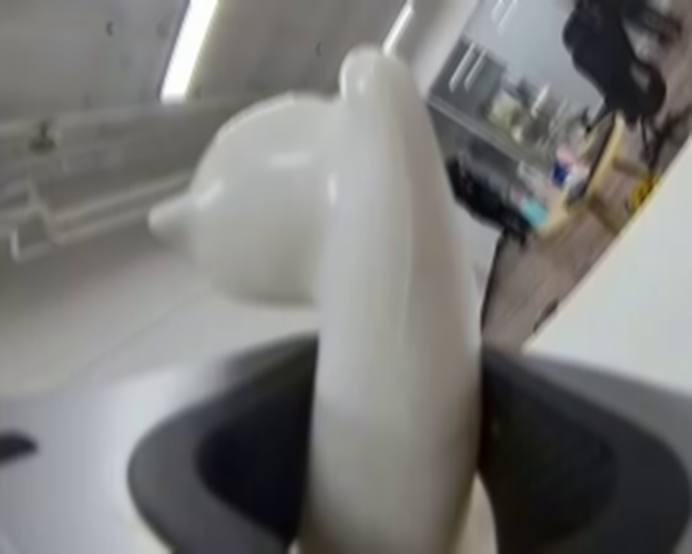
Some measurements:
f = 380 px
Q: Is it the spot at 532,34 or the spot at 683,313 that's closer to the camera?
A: the spot at 683,313
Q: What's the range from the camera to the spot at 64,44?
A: around 6.7 feet
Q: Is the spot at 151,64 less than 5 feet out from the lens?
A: nope
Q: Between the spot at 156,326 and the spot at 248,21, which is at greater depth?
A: the spot at 248,21
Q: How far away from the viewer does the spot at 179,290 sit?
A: around 9.6 feet
